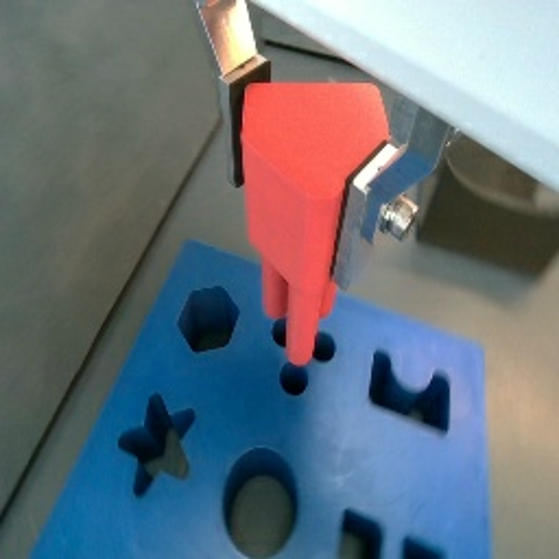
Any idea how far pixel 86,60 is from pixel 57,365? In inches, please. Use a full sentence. A straight line from pixel 86,60 to pixel 57,365 would be 7.7 in long.
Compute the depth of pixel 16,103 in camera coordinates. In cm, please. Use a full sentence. The estimated depth of pixel 16,103 from the camera is 25.6 cm.
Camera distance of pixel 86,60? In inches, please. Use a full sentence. Looking through the camera, pixel 86,60 is about 11.5 in away.
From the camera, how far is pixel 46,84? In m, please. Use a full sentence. The z-distance from the camera to pixel 46,84 is 0.271 m.
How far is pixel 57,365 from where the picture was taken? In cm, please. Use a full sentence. The estimated depth of pixel 57,365 from the camera is 25.7 cm.
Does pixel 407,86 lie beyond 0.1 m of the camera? no
